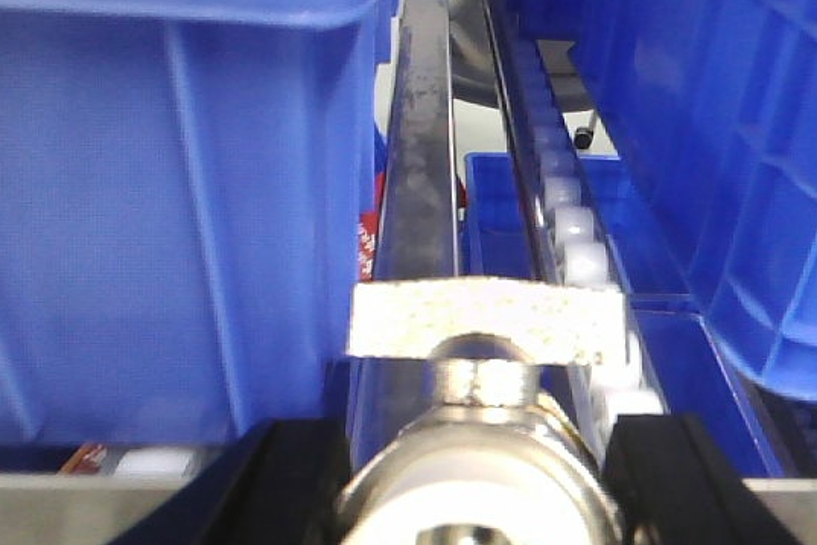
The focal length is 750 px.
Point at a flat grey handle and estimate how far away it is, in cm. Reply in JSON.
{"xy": [486, 325], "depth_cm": 11.0}
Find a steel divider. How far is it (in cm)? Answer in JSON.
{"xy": [414, 148], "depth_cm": 41.7}
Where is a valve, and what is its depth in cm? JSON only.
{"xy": [475, 542], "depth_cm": 9.6}
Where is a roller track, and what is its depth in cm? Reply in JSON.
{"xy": [581, 245], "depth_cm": 39.9}
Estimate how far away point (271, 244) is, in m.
0.210
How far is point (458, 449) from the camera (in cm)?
9.3
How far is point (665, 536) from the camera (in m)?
0.082
